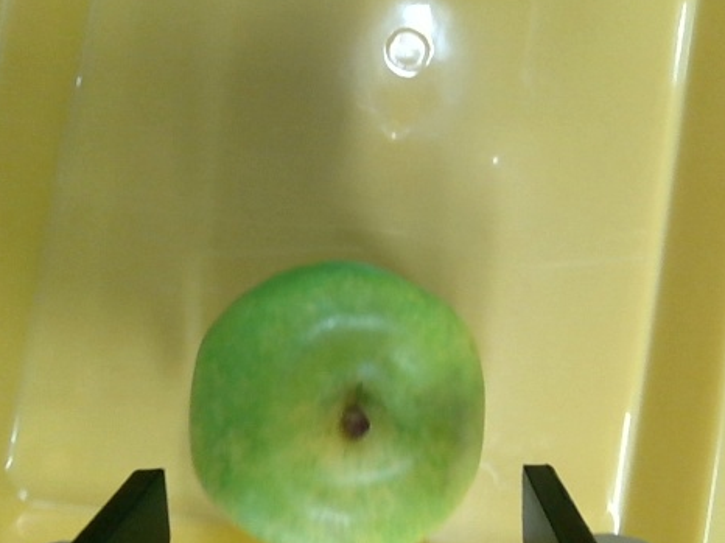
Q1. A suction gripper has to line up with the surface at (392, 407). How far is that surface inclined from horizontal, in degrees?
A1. 4 deg

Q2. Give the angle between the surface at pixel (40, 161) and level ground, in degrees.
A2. 72 deg

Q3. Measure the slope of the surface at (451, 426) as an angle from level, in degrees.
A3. 26 deg

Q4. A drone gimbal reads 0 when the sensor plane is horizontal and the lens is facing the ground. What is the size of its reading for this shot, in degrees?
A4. 6 deg

